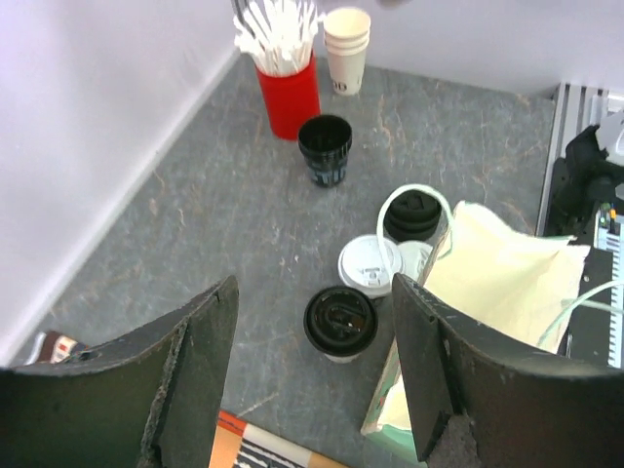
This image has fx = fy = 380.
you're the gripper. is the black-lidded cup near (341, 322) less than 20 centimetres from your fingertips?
No.
